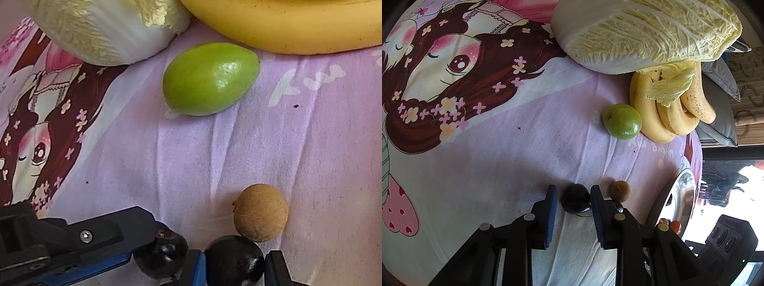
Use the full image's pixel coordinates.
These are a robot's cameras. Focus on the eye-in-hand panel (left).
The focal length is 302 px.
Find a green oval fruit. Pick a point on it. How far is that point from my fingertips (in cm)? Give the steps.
Where the fingertips would meet: pixel (233, 262), depth: about 12.9 cm
Green oval fruit: pixel (210, 77), depth: about 14.6 cm
Forward = object depth - fingertip depth = 14.6 - 12.9 = 1.7 cm
Right of the fingertips: about -1.2 cm
Down from the fingertips: about -8.8 cm
Distance = sqrt(forward^2 + right^2 + down^2) = sqrt(1.7^2 + (-1.2)^2 + (-8.8)^2) = 9.0 cm
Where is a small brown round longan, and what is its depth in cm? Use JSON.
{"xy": [261, 212], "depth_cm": 12.6}
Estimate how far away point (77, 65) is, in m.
0.255
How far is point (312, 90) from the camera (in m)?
0.152
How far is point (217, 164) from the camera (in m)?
0.160
